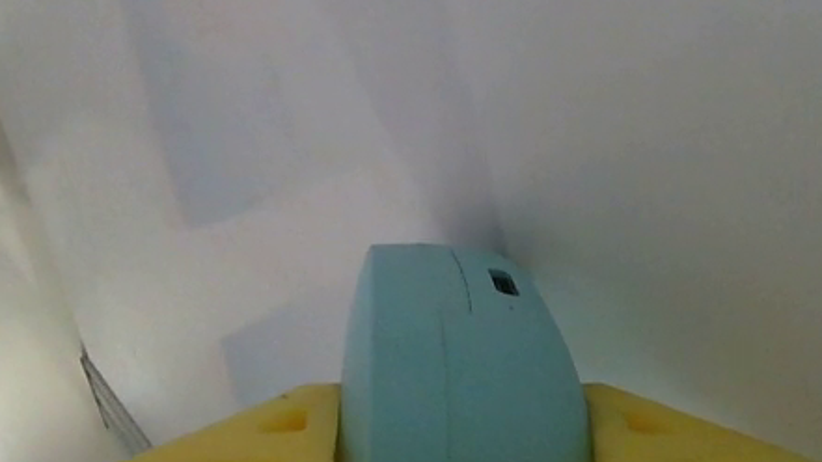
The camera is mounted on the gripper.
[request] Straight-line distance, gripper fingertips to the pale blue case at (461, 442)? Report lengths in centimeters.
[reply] 2 cm
